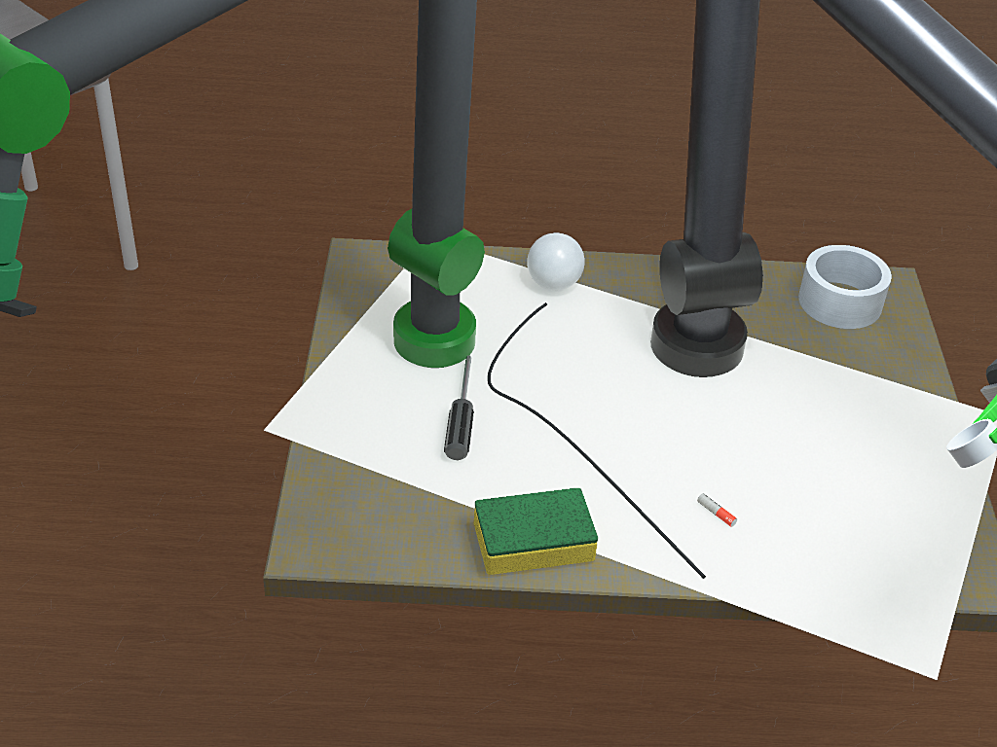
how far between the battery at (717,510) and the spot at pixel (115,251)
Options: 382 centimetres | 266 centimetres | 186 centimetres
186 centimetres

How far do you reckon the sponge at (535,530) is from the spot at pixel (650,740)?
Options: 128 centimetres | 86 centimetres | 58 centimetres | 39 centimetres
86 centimetres

The battery at (717,510) closer than the spot at pixel (6,478)?
Options: Yes | No
Yes

Guess how far the sponge at (535,530) is from the lens.
Options: 129 centimetres | 232 centimetres
129 centimetres

Let me know the depth of the spot at pixel (307,319).
Options: 273 centimetres | 561 centimetres
273 centimetres

